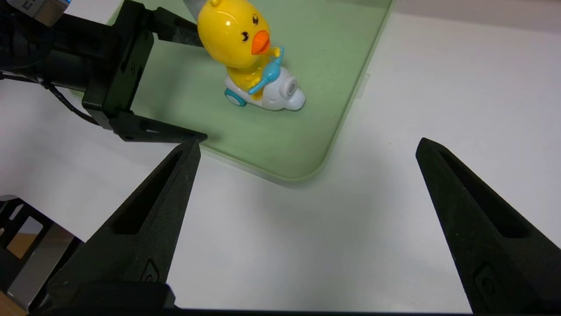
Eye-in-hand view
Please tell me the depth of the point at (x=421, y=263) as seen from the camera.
Approx. 22.7 centimetres.
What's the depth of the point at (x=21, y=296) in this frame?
Approx. 41.9 centimetres.
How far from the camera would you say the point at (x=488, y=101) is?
Approx. 25.9 centimetres.
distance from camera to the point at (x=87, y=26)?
Approx. 22.1 centimetres.
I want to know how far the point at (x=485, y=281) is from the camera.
Approx. 7.1 centimetres.
